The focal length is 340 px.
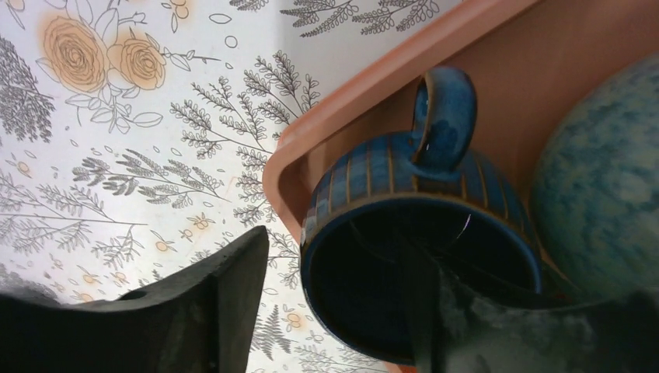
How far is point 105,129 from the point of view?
20.3cm

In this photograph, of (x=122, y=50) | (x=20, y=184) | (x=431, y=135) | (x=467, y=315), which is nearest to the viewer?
(x=467, y=315)

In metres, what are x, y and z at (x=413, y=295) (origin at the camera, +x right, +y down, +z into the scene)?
(0.029, 0.037, 0.119)

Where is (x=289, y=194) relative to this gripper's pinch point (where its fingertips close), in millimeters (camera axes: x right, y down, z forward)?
(-20, -16, 10)

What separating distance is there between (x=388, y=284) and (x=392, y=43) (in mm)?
111

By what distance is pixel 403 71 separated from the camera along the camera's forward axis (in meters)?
0.122

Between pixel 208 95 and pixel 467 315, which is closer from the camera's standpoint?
pixel 467 315

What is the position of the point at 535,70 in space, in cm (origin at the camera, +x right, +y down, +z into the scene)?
(8.1, -4.8, 13.2)

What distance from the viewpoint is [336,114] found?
0.435 ft

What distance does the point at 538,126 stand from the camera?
0.463 feet

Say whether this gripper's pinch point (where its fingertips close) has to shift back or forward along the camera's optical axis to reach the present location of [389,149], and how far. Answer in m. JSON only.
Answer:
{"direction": "back", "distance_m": 0.035}

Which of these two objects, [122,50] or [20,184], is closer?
[122,50]

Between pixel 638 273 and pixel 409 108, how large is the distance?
99 millimetres

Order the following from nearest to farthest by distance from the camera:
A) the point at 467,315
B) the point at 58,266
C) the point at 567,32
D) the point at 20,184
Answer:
the point at 467,315 → the point at 567,32 → the point at 20,184 → the point at 58,266

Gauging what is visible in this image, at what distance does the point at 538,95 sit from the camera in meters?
0.136

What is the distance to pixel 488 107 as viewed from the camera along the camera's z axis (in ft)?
0.465

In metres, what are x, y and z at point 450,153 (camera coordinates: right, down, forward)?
(0.035, -0.011, 0.099)

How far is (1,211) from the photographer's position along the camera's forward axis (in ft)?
0.833

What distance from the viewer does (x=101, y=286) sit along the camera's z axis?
0.882ft

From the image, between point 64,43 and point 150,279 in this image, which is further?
point 150,279

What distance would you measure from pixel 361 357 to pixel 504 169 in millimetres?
171

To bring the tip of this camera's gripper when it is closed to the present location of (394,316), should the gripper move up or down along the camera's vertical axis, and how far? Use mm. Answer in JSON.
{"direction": "down", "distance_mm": 35}

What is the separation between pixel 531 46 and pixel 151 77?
0.603 feet

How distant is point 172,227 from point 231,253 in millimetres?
142

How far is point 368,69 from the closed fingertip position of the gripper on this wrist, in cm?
7.6

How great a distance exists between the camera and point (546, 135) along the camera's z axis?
142mm

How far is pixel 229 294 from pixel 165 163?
138 mm
